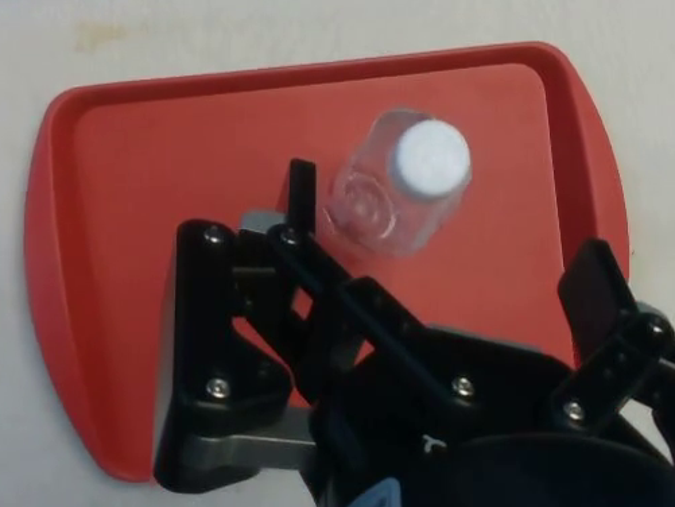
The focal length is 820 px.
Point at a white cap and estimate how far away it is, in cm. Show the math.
Location: (429, 162)
Endpoints: (390, 159), (469, 159)
Size in the image = 469 - 390 = 79 px
True size ≈ 3.2 cm
Depth = focal length · true size / size in the image = 820 · 3.2 / 79 = 33.2 cm
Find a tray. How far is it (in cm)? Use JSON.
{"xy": [135, 158], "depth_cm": 54.2}
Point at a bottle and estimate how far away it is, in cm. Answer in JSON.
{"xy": [402, 185], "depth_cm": 33.5}
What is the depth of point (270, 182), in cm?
55.3
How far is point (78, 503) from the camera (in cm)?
55.1
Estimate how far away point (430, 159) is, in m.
0.326
